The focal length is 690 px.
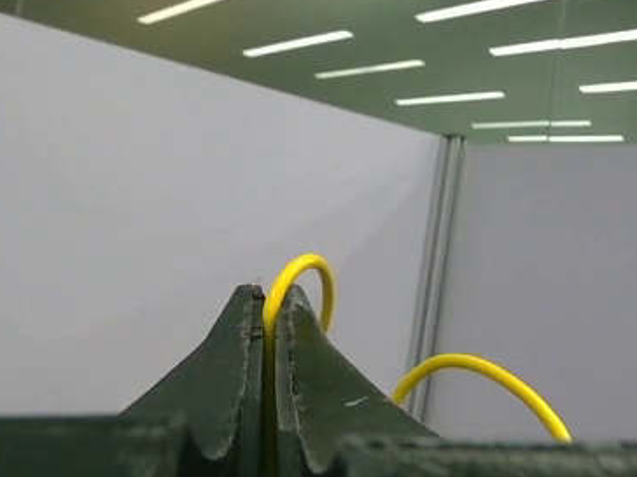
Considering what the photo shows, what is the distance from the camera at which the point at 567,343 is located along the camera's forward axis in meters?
0.937

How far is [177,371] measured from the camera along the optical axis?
0.309 ft

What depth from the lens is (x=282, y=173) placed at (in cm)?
87.5

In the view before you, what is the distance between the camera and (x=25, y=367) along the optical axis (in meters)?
0.689

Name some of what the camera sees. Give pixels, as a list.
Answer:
- yellow cable (291, 269)

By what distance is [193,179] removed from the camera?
0.790 m

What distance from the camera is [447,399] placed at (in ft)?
3.496

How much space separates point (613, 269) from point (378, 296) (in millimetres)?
317

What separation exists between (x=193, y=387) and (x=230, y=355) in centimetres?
1.4

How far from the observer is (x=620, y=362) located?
2.905 feet

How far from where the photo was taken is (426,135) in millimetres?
1044

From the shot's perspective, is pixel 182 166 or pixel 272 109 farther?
pixel 272 109

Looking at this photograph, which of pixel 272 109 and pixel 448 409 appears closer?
pixel 272 109

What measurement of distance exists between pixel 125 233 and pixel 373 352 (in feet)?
1.486

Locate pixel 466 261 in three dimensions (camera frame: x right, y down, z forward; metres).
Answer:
(0.224, 0.034, 1.065)

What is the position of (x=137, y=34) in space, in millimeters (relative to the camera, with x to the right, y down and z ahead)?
(-267, -301, 977)

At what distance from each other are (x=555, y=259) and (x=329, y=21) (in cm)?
58.7

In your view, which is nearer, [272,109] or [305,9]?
[272,109]
